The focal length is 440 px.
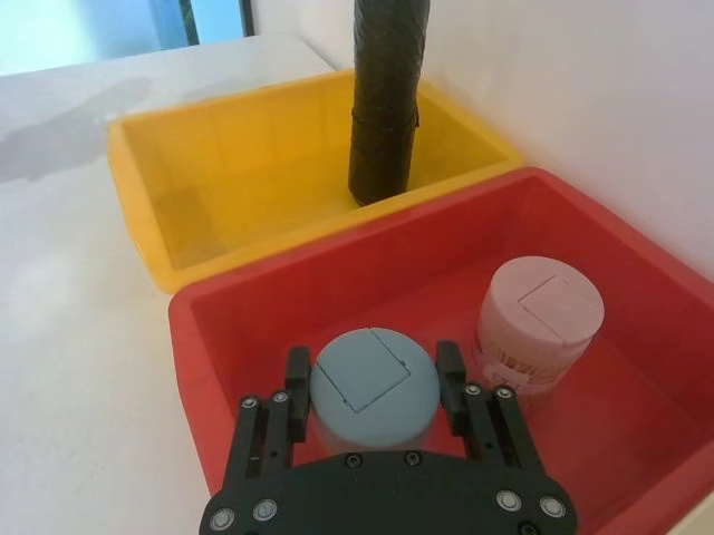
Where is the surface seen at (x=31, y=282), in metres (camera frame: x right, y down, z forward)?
(-0.224, 0.010, 0.297)

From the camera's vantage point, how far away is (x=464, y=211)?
0.257 meters

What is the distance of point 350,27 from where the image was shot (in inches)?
18.87

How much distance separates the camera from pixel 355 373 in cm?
16.2

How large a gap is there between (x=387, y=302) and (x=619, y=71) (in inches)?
7.29

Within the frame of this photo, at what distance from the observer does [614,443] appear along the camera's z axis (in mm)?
219

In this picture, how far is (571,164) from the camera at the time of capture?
0.929ft

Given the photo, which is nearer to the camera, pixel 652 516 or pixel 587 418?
pixel 652 516

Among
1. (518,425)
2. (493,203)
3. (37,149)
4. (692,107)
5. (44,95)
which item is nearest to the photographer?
(518,425)

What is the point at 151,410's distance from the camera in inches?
9.34

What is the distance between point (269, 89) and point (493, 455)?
31.3 cm

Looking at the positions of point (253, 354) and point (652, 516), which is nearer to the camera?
point (652, 516)

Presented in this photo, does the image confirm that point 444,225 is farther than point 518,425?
Yes

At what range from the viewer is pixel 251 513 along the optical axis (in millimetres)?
100

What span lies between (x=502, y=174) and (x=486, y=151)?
3.7cm

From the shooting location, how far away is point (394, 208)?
0.241m

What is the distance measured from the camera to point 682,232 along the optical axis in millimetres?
236

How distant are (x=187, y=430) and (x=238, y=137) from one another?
0.228 metres

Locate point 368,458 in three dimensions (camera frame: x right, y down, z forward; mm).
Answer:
(3, 50, 113)

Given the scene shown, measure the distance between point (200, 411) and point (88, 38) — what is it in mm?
2065

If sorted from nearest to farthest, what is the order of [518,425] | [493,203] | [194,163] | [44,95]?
[518,425] → [493,203] → [194,163] → [44,95]

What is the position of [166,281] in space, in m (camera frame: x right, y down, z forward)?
(-0.093, 0.007, 0.213)

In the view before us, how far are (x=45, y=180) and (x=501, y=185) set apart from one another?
1.216ft
